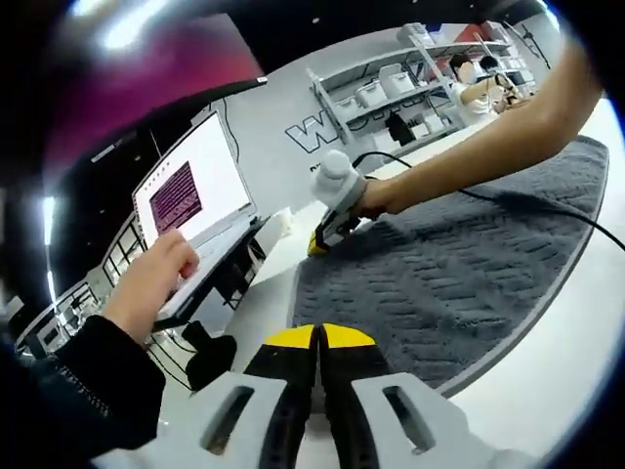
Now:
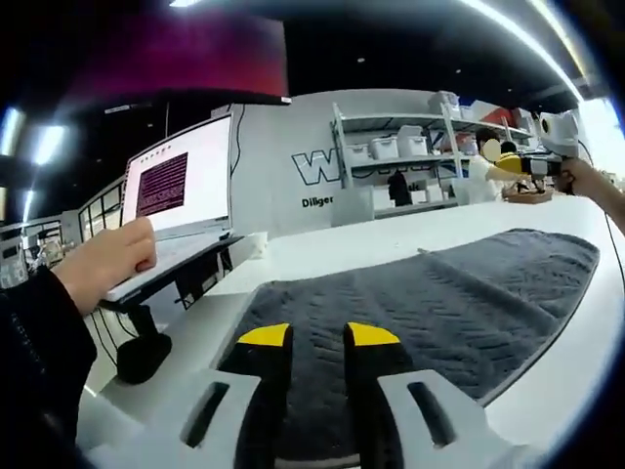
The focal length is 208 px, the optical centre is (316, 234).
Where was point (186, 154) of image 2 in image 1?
[187, 163]
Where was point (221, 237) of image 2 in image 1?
[251, 222]
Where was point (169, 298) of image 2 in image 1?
[217, 303]
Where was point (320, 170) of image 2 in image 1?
[317, 135]
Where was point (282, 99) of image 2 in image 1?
[258, 79]
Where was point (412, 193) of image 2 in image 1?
[413, 129]
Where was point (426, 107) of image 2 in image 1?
[397, 44]
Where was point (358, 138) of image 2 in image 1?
[343, 92]
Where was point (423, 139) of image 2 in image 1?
[405, 74]
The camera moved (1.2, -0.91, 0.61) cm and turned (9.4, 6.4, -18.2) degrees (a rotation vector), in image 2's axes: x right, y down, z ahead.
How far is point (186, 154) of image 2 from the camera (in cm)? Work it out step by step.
Match in image 1: (187, 163)
Lens distortion: too large to triangulate
Depth ≈ 34.2 cm
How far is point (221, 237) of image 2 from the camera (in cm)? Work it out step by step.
Match in image 1: (251, 222)
Lens distortion: too large to triangulate
Depth ≈ 27.7 cm
